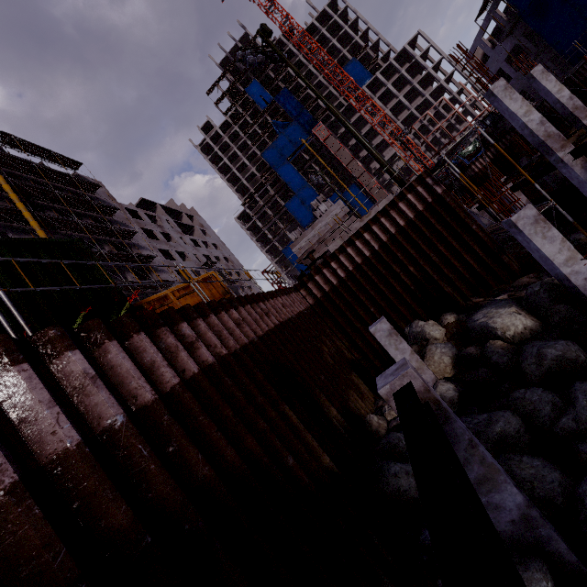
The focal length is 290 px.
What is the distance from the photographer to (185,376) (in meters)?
4.38

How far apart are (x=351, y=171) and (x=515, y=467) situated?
70831 mm

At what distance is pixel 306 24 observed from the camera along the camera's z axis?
259ft

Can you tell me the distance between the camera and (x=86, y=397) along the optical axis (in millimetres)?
2990

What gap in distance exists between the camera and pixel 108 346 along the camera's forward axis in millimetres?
3566

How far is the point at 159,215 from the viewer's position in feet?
165

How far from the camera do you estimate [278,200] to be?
7544cm

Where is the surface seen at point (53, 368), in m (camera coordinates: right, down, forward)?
(-2.44, 0.76, 2.99)

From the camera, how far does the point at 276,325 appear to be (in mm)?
8805

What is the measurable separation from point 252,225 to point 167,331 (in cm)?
7785

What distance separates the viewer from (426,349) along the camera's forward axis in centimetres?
1068

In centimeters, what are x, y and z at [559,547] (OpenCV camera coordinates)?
(358, 342, 396)

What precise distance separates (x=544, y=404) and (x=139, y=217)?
174 feet

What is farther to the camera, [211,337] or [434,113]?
[434,113]

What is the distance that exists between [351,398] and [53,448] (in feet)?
27.1

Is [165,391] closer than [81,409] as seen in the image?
No

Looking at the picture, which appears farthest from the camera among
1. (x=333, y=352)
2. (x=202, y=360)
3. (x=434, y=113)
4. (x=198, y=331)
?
(x=434, y=113)

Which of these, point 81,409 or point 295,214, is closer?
point 81,409

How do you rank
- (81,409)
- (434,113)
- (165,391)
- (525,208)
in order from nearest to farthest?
(81,409)
(165,391)
(525,208)
(434,113)

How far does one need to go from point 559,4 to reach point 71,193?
5200 centimetres

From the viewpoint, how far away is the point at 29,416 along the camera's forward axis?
2.51 m

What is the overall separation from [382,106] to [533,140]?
6800cm

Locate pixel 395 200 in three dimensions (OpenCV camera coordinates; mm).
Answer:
(4592, -4180, 13180)
